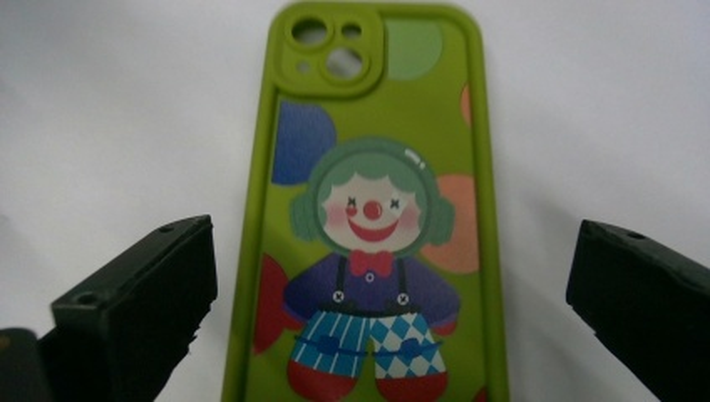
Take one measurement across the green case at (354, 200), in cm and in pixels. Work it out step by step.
Physical size ≈ 7.3 cm
Edges: (248, 200), (492, 202)
Apparent size = √((492 − 248)² + (202 − 200)²) = 244 px
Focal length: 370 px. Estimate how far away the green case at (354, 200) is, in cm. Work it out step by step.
Depth = focal length × physical size / apparent size = 370 × 7.3 / 244 = 11.1 cm
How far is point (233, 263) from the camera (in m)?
0.116
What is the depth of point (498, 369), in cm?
9.8
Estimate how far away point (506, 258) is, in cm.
11.5
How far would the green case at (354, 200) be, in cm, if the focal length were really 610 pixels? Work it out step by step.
Depth = focal length × physical size / apparent size = 610 × 7.3 / 244 = 18.2 cm
